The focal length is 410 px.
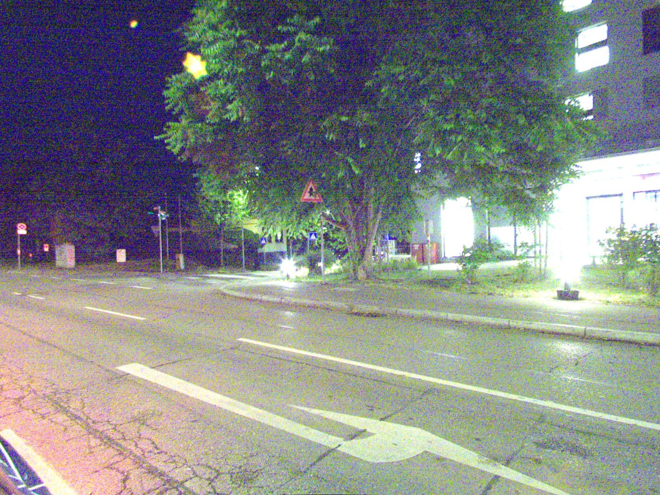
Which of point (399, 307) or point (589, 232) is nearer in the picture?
point (399, 307)

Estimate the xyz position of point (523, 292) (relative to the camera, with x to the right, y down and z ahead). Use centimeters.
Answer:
(451, 102, 960)

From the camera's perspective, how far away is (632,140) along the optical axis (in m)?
17.3

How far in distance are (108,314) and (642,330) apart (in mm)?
9841

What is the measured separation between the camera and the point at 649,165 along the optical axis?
17.0m

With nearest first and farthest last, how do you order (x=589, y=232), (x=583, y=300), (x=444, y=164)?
(x=583, y=300) → (x=444, y=164) → (x=589, y=232)

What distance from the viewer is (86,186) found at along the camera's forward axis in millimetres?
30365

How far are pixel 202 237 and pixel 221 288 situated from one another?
25230 millimetres

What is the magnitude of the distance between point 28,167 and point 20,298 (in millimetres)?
32155

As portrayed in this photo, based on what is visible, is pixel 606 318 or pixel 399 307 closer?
pixel 606 318

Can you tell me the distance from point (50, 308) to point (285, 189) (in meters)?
6.81

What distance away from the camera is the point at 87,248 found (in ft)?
98.9

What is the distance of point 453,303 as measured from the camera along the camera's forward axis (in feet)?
28.5

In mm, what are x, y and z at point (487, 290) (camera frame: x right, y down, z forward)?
(3736, 997, 9785)

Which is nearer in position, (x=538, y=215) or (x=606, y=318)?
(x=606, y=318)

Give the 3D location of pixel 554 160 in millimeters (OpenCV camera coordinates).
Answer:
(6118, -2304, 11208)

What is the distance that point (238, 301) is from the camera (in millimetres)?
11124

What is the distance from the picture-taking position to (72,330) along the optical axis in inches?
285

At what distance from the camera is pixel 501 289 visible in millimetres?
10317

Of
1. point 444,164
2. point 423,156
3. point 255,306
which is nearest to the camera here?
point 255,306

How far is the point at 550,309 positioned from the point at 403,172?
4.75 m

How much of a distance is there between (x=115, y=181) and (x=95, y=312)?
85.4 feet

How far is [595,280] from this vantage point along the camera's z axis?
37.7ft
